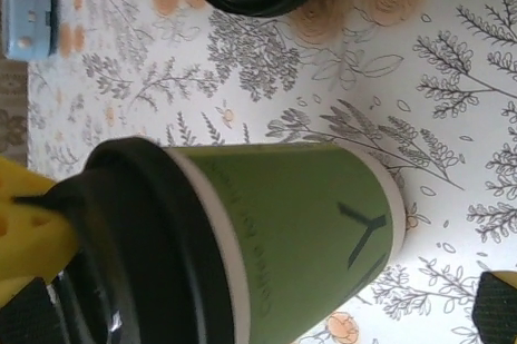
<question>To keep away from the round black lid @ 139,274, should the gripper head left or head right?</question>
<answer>right</answer>
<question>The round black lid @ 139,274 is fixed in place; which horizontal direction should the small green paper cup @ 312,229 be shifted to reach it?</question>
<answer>left</answer>
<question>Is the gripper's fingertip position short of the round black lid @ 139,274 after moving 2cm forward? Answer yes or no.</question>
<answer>No</answer>
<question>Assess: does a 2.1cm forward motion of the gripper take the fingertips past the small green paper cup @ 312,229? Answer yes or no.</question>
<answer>No</answer>
